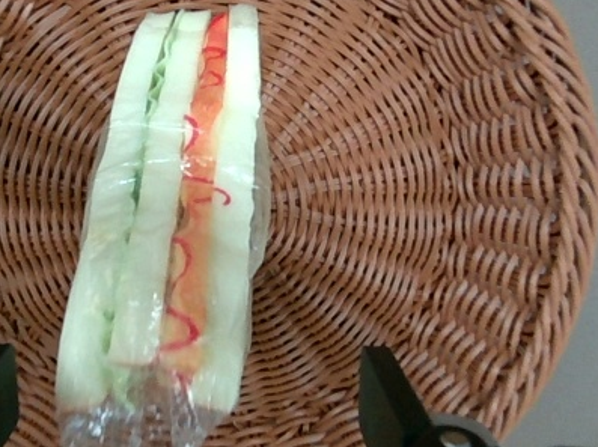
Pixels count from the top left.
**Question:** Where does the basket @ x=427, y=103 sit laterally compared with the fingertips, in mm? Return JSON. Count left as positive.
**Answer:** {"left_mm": -95}

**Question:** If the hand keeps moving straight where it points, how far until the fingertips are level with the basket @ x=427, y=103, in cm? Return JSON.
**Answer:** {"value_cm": 9.9}

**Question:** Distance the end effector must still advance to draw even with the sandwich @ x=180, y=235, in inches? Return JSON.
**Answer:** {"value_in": 0.4}

